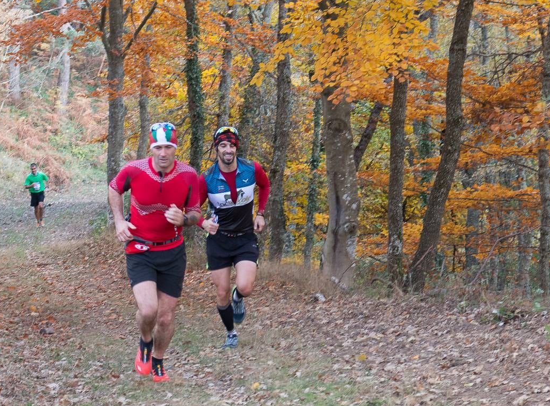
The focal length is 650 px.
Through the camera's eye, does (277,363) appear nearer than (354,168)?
Yes

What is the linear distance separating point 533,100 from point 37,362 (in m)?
10.4

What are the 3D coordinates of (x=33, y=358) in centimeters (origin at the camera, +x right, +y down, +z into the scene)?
(-276, 178, 758)

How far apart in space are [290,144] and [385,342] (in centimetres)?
1469

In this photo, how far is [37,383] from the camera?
6.61 metres

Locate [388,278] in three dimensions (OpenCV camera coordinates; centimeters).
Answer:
(191, 126, 1091)

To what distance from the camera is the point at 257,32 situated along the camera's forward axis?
55.5 feet

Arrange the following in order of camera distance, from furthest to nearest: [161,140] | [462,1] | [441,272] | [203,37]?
[203,37] → [441,272] → [462,1] → [161,140]

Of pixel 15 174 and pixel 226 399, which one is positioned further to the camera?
pixel 15 174

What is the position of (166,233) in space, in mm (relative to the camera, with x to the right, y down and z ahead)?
(-1042, 292, 6328)

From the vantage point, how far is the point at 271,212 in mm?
16984

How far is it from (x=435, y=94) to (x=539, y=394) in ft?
37.8

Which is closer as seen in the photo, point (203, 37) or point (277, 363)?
point (277, 363)

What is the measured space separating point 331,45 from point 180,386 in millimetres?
5515

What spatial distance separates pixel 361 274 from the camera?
12.8 metres

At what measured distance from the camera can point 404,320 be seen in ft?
28.3

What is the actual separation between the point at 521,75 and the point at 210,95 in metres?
11.8

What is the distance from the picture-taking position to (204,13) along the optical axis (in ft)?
57.1

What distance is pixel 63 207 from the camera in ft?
96.4

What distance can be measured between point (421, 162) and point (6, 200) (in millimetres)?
20084

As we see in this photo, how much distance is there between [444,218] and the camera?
23.2 metres

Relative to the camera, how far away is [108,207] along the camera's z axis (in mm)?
21377

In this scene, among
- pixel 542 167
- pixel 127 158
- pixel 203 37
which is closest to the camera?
pixel 542 167
